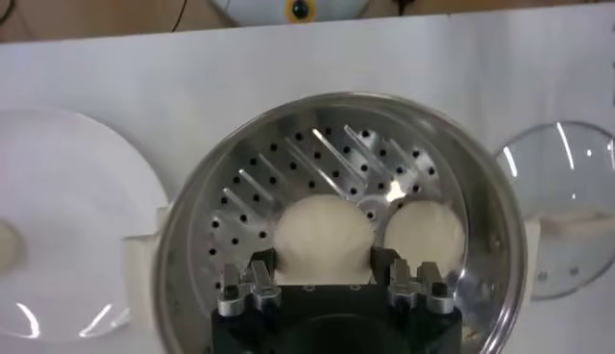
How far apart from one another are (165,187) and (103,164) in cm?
8.0

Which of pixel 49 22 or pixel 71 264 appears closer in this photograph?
pixel 71 264

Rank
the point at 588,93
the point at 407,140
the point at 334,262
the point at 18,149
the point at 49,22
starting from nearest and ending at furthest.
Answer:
the point at 334,262
the point at 407,140
the point at 18,149
the point at 588,93
the point at 49,22

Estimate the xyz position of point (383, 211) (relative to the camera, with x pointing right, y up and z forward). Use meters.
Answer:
(0.072, -0.027, 0.311)

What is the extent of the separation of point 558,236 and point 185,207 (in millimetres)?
492

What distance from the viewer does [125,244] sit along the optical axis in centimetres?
24.4

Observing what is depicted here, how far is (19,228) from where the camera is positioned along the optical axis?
0.413 m

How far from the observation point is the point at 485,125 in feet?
1.519

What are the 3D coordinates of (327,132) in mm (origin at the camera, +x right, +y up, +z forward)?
(16, 47, 292)

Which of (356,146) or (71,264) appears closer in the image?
(356,146)

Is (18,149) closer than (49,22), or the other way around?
(18,149)

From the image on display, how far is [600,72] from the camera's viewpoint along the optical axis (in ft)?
1.542

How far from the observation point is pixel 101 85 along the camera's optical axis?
39.9cm

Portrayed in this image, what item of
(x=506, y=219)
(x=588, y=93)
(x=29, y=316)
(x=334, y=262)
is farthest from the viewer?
(x=588, y=93)

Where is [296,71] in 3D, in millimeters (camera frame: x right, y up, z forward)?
(-18, 149, 424)

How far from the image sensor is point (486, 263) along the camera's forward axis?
0.965ft

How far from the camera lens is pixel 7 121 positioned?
1.241 ft

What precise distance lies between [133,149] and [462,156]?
1.225ft

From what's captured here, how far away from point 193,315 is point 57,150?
288 mm

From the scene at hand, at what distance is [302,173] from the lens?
29.7 centimetres

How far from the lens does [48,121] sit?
38.3 cm

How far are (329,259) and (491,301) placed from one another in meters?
0.170

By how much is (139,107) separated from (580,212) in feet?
2.093
